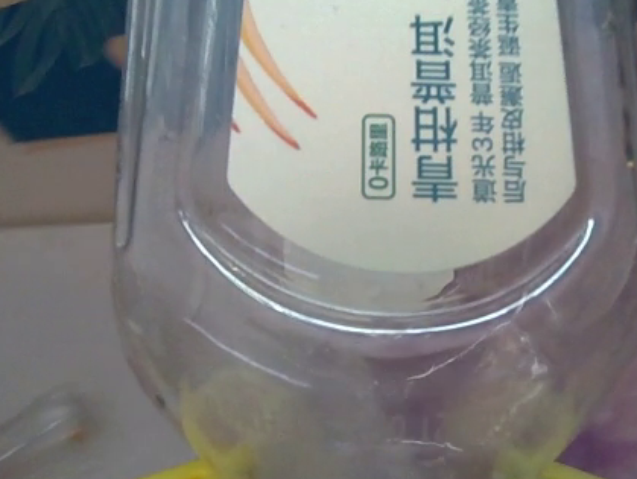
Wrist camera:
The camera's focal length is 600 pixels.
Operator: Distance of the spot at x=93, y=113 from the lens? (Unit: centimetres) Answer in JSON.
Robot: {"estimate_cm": 59.2}
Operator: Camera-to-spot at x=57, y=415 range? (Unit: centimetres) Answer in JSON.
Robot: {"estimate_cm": 54.0}
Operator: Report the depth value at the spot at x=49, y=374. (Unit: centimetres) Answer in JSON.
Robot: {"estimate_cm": 62.8}
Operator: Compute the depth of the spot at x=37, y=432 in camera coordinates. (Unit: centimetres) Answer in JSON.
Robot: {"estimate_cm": 54.0}
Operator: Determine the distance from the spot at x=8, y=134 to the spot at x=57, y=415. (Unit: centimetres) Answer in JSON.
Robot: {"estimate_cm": 29.0}
